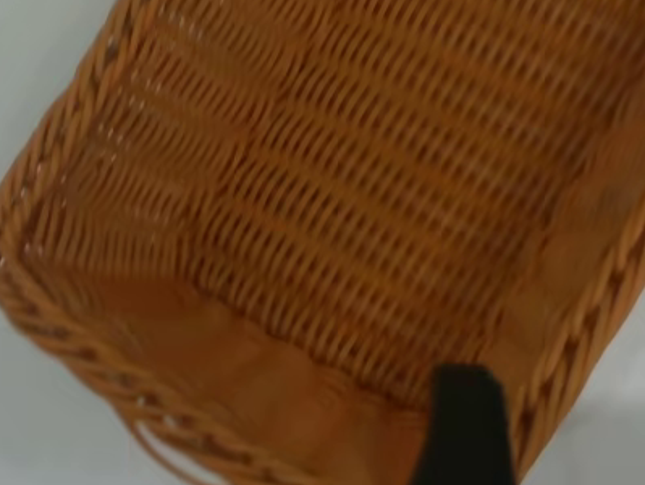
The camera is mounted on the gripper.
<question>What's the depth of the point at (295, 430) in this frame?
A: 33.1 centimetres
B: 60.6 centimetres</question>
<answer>A</answer>
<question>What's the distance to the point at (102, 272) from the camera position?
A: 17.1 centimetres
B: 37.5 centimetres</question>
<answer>B</answer>
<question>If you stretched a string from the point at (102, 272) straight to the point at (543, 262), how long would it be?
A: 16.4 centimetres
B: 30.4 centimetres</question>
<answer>A</answer>
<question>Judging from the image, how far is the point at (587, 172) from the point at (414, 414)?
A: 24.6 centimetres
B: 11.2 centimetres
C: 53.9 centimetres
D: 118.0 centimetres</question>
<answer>B</answer>
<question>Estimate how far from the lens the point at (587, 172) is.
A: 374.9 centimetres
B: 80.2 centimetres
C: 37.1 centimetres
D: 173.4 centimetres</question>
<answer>C</answer>
